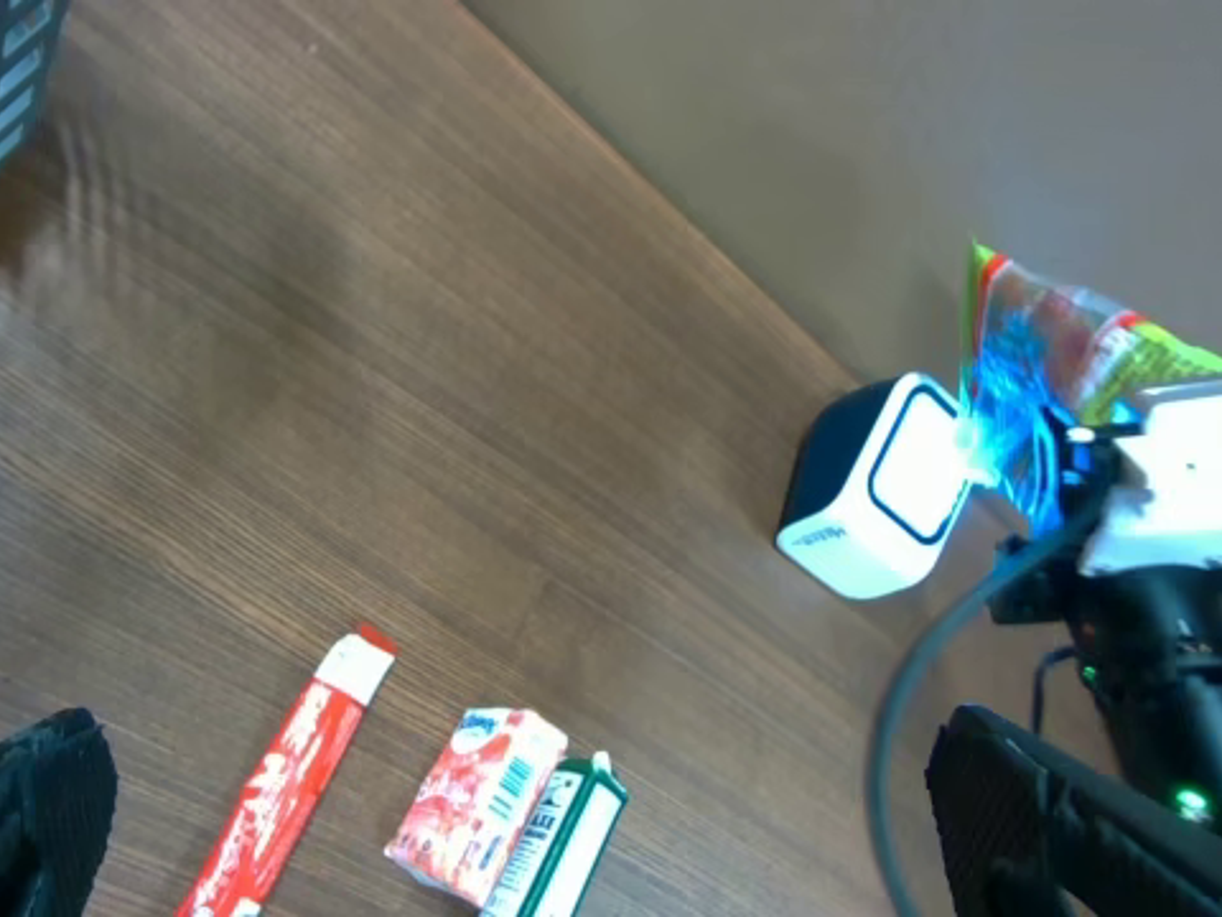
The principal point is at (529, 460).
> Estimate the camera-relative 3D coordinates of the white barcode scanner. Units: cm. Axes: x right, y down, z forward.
(20.8, 1.2, 48.8)
